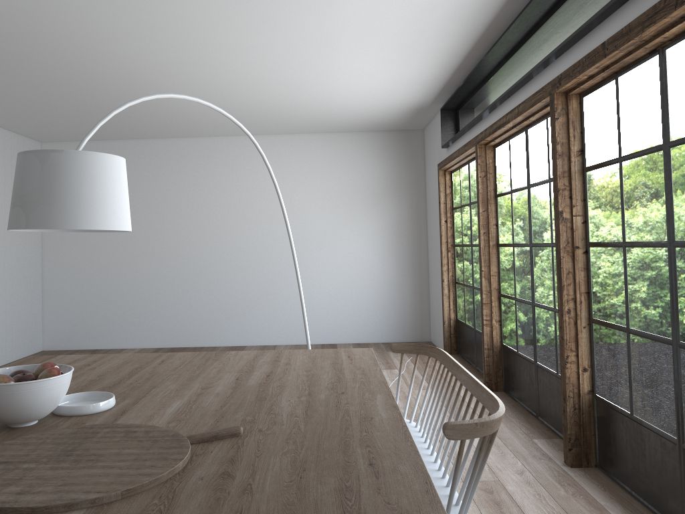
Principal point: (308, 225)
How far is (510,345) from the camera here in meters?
4.91

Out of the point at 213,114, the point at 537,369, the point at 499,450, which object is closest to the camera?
the point at 499,450

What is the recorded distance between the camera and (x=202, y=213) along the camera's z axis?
26.4 feet

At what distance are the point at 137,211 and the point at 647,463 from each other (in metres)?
6.69

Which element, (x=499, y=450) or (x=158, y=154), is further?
(x=158, y=154)

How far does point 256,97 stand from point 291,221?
7.69 ft

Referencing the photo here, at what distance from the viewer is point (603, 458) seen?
329 centimetres

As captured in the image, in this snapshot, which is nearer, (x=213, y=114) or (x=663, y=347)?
(x=663, y=347)

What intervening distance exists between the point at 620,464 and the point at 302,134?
19.0 feet

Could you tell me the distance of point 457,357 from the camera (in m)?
6.76

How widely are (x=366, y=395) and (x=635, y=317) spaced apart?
1.58 m

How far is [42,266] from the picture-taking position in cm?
807

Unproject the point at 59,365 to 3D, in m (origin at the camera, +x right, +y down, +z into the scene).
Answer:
(-0.88, 0.50, 2.09)

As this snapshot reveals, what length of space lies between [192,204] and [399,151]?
2892 millimetres

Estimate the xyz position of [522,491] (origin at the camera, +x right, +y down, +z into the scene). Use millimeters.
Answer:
(1118, 1386, 3079)

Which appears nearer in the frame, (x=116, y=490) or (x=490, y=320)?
(x=116, y=490)

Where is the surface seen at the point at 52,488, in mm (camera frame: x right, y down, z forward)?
(-582, 601, 1348)

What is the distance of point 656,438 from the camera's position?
275cm

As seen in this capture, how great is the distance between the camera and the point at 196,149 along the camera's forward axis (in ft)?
26.5

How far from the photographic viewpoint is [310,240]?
26.2 ft

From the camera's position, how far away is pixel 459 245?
6688 mm

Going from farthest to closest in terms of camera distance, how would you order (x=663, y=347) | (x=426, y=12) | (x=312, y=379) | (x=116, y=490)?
(x=426, y=12)
(x=663, y=347)
(x=312, y=379)
(x=116, y=490)

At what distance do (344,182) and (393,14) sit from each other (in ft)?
13.5
